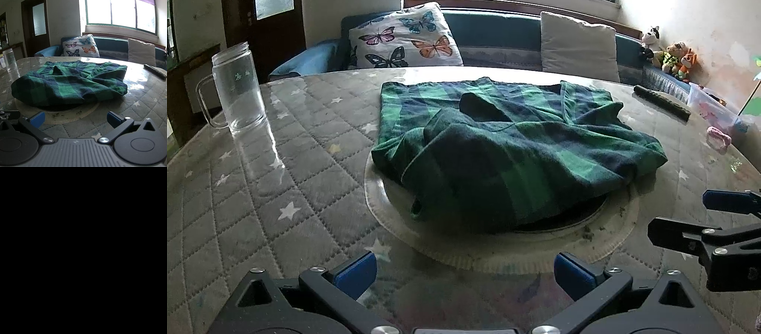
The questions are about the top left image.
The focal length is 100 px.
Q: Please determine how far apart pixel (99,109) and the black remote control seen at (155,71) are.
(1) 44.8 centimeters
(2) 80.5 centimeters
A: 1
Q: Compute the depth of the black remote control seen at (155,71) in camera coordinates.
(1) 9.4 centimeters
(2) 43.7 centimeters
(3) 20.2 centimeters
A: 2
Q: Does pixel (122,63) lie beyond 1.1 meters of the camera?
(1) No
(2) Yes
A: 1
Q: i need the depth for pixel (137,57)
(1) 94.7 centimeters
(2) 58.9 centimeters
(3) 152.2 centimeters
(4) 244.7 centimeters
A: 3
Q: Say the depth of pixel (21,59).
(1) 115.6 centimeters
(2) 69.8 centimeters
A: 2
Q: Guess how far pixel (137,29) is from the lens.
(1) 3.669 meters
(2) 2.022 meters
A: 2
